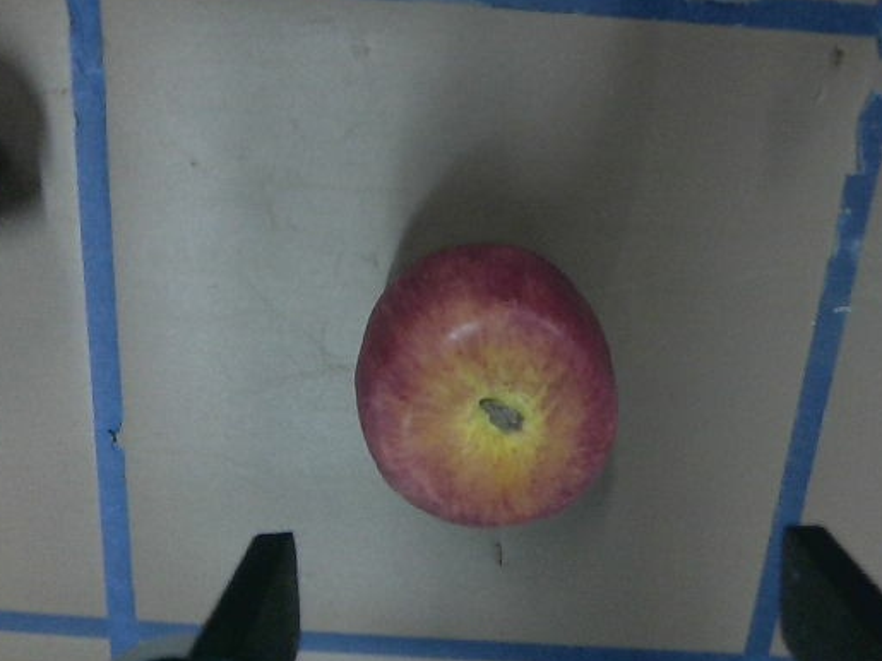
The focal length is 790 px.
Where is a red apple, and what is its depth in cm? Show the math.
Pixel: (485, 365)
Edge pixels: (357, 385), (613, 385)
Size in pixels = 613 − 357 = 256 px
Physical size ≈ 6.8 cm
Depth = focal length × physical size / size in pixels = 790 × 6.8 / 256 = 21.0 cm
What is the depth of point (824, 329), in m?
0.262
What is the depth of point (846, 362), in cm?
26.6
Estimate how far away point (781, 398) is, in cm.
26.9
